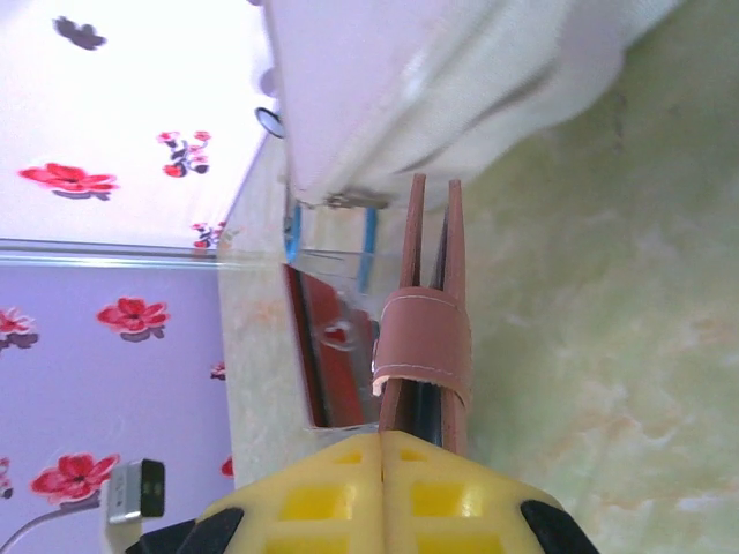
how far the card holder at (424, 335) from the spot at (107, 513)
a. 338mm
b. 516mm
a
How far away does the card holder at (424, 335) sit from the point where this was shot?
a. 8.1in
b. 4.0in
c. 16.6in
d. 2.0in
b
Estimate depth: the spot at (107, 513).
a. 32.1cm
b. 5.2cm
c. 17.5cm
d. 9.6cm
a
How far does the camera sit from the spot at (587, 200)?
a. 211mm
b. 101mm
a
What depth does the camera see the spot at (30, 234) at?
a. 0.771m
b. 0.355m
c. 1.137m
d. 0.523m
a
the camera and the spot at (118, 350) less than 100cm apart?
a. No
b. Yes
b
